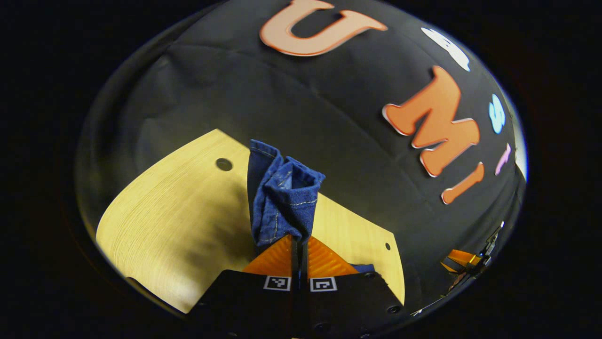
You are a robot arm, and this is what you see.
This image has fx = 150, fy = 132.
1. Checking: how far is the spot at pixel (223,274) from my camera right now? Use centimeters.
Roughly 5.8 cm.
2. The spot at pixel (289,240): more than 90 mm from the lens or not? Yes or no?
yes
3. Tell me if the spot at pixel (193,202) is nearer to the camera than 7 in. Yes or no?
no
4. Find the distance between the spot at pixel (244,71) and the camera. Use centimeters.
Roughly 32.2 cm from the viewpoint.
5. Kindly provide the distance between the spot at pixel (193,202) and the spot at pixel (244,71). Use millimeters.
That's roughly 422 mm.
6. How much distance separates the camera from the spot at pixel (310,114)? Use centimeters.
Somewhere near 40.1 cm.
